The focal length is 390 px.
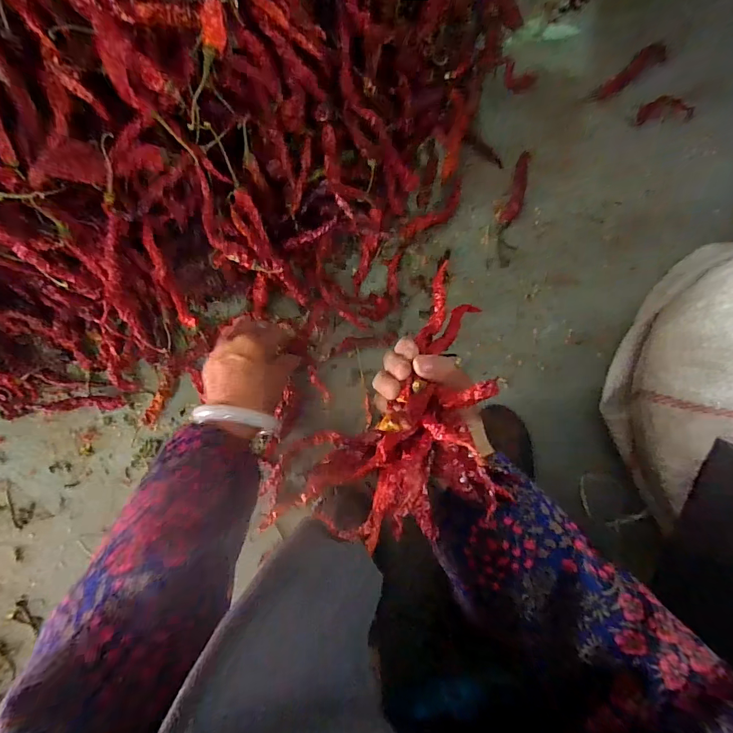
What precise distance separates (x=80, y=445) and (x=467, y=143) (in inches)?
21.73

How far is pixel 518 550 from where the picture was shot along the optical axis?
0.264 m

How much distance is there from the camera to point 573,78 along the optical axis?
48.4 cm

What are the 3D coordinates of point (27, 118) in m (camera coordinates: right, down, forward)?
(-0.249, -0.182, 0.284)

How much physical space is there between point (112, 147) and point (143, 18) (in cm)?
8.9

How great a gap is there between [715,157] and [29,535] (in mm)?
886

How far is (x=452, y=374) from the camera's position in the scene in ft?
0.938

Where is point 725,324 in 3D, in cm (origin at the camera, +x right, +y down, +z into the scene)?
(26.7, -3.1, 28.7)

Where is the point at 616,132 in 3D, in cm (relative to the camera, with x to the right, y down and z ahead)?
(30.4, -28.5, 47.1)

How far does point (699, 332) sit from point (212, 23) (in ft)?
1.403

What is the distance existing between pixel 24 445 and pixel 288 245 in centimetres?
36.2

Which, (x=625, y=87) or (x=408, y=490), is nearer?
(x=408, y=490)

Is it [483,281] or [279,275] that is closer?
[279,275]

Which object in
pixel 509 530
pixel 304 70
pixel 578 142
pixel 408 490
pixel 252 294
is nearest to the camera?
pixel 408 490

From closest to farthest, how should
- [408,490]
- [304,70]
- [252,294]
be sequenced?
[408,490], [304,70], [252,294]

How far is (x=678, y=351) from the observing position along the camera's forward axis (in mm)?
325

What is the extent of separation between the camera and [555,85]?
478mm

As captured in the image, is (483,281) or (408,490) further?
(483,281)

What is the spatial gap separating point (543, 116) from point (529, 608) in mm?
525

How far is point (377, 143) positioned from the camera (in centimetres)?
39.3

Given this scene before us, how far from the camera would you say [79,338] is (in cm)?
40.9

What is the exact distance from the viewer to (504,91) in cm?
46.3

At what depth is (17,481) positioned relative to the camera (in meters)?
0.421
